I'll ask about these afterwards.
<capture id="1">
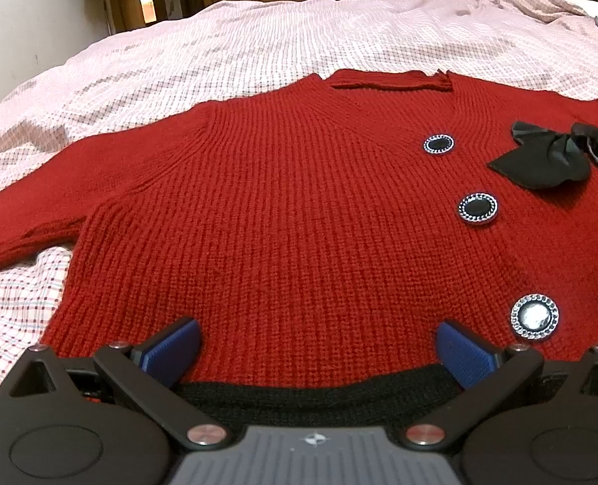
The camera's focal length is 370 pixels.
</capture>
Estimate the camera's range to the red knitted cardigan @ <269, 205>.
about 20.3 centimetres

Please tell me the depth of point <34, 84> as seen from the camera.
about 70.7 centimetres

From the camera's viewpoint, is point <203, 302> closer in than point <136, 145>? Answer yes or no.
yes

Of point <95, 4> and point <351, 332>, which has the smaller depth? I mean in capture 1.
point <351, 332>

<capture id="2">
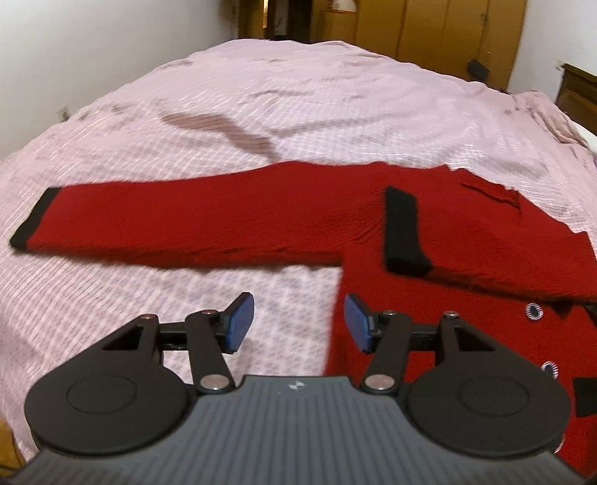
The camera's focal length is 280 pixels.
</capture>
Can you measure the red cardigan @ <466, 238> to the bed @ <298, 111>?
about 34.1 centimetres

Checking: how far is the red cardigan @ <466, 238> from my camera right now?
about 26.2 centimetres

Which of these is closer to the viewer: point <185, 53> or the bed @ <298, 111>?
the bed @ <298, 111>

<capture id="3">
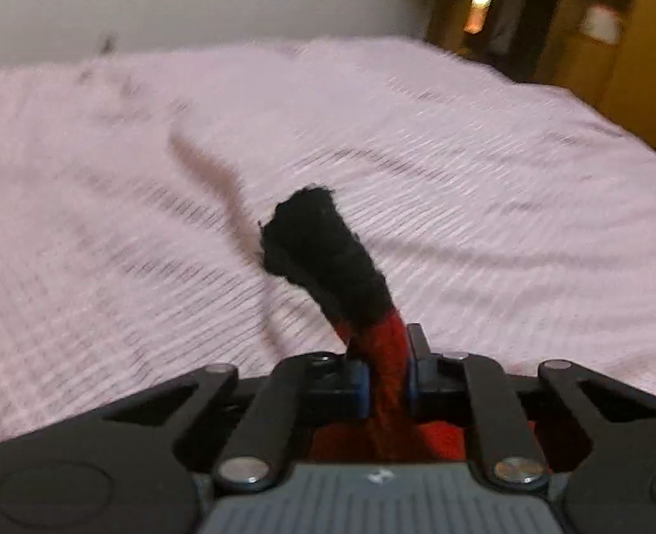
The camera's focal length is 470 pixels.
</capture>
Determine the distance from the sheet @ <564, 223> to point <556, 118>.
about 60.4 centimetres

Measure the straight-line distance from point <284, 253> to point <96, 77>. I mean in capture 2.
about 194.2 centimetres

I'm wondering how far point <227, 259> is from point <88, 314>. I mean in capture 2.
about 13.3 centimetres

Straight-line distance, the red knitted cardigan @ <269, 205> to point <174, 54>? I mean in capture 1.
about 54.9 centimetres

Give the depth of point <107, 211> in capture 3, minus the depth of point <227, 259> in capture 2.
14.9 centimetres

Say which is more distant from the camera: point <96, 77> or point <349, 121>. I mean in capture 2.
point <96, 77>

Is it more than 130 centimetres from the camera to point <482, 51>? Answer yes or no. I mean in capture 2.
yes

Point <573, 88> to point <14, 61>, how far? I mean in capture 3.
about 280.3 centimetres

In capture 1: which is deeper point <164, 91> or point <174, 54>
point <174, 54>

